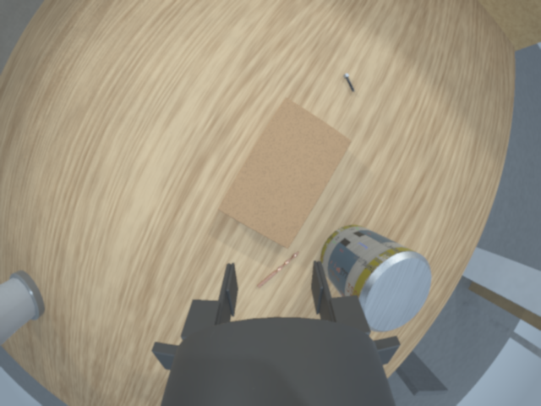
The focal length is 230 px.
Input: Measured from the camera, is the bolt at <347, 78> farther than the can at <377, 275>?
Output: yes
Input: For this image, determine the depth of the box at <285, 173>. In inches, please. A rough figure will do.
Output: 9 in
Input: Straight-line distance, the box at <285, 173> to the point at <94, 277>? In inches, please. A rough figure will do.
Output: 11 in
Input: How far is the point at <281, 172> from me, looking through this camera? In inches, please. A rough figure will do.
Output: 8 in
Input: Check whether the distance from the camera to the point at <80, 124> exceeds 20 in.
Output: no
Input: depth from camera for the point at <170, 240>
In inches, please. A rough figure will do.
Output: 10 in
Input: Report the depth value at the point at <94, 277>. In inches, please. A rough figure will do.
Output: 9 in
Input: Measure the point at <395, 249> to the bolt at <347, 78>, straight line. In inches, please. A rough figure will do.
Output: 8 in
